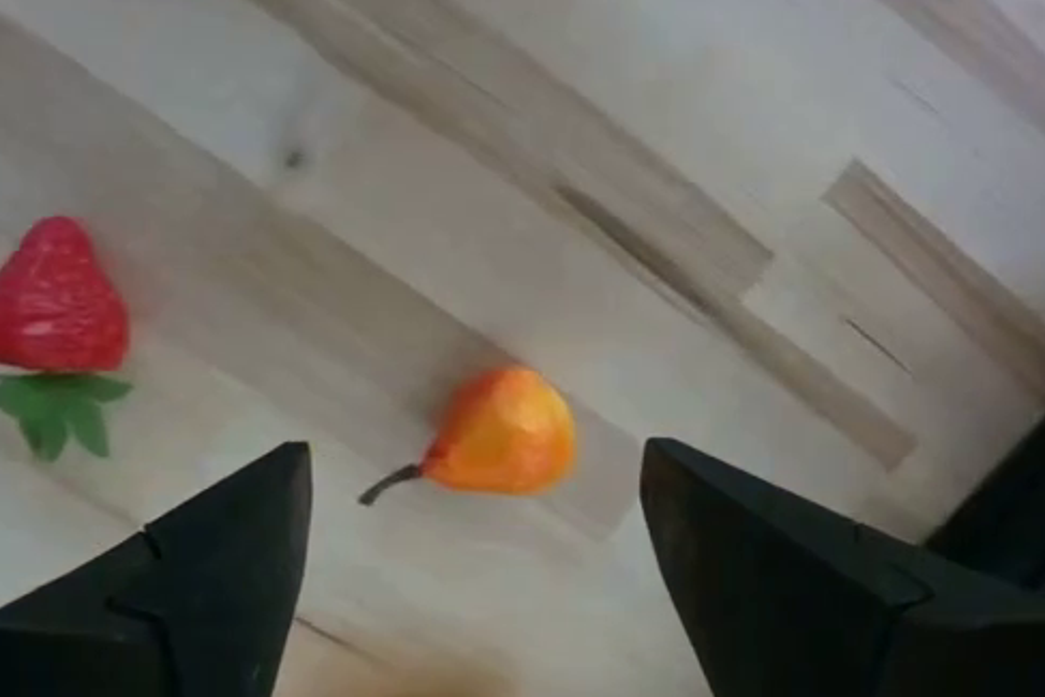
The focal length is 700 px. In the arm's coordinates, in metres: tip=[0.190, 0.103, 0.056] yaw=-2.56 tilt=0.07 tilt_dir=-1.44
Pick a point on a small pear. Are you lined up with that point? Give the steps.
Small pear: pixel (496, 432)
Where the gripper would land: (463, 351)
Error right in the picture ≈ 0.006 m
Error up in the picture ≈ -0.011 m
Picture right, in the arm's axes = (cos(yaw), sin(yaw)) = (cos(-2.56), sin(-2.56)) = (-0.836, -0.549)
Picture up, in the arm's axes = (-sin(yaw), cos(yaw)) = (0.549, -0.836)
Move = error right · picture right + error up · picture up = 0.006 · (-0.836, -0.549) + (-0.011) · (0.549, -0.836) = (-0.011, 0.006) m
Target = tip + move = (0.190, 0.103) + (-0.011, 0.006) = (0.179, 0.109) m
Length of the move = √((-0.011)² + 0.006²) = 0.013 m
Lined up (within 0.02 m)? 0.013 < 0.02, so yes
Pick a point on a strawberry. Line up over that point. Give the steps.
Strawberry: pixel (52, 299)
Where the gripper would land: (463, 351)
Error right in the picture ≈ -0.087 m
Error up in the picture ≈ 0.019 m
Picture right, in the arm's axes = (cos(yaw), sin(yaw)) = (cos(-2.56), sin(-2.56)) = (-0.836, -0.549)
Picture up, in the arm's axes = (-sin(yaw), cos(yaw)) = (0.549, -0.836)
Move = error right · picture right + error up · picture up = -0.087 · (-0.836, -0.549) + 0.019 · (0.549, -0.836) = (0.083, 0.032) m
Target = tip + move = (0.190, 0.103) + (0.083, 0.032) = (0.273, 0.135) m
Length of the move = √(0.083² + 0.032²) = 0.089 m
Already lined up (within 0.02 m)? 0.089 ≥ 0.02, so no
